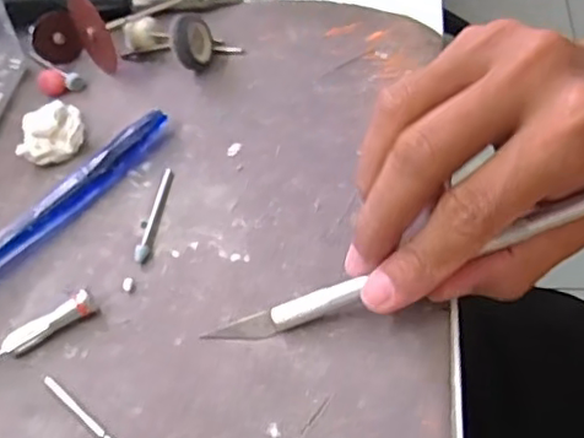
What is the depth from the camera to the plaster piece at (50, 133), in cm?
27.6
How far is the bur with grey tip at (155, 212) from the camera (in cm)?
25.7
